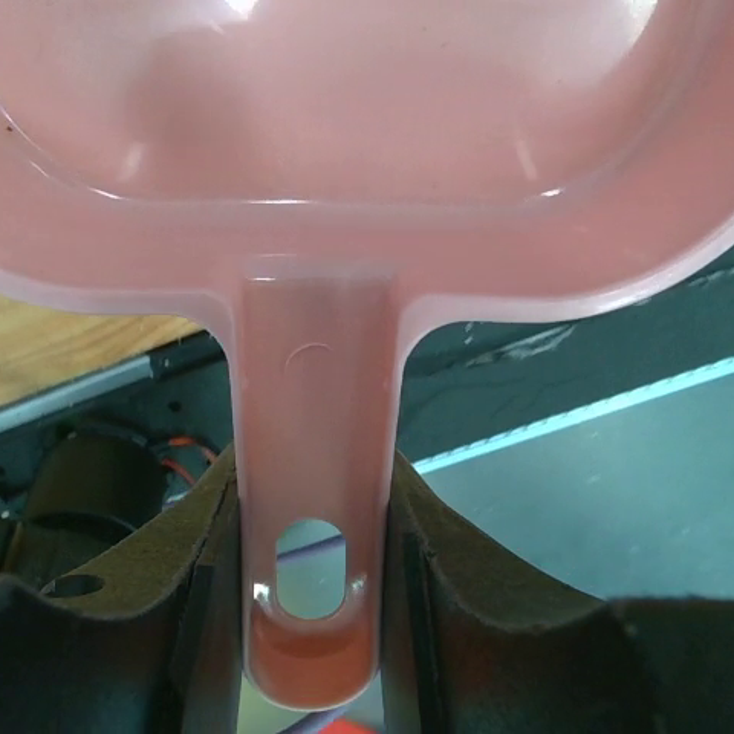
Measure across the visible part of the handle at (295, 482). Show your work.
Real span ≈ 2.5 cm
Endpoints: (238, 479), (388, 489)
Span in pixels = sqrt((388 - 238)^2 + (489 - 479)^2) = 150 px
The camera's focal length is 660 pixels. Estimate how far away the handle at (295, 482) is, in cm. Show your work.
Distance from the camera = focal length * real span / span in pixels = 660 * 2.5 / 150 = 11.0 cm
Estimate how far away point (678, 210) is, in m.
0.101
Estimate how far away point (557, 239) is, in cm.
11.2
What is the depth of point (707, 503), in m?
0.402
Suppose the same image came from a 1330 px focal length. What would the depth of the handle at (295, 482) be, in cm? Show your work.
Distance from the camera = focal length * real span / span in pixels = 1330 * 2.5 / 150 = 22.2 cm
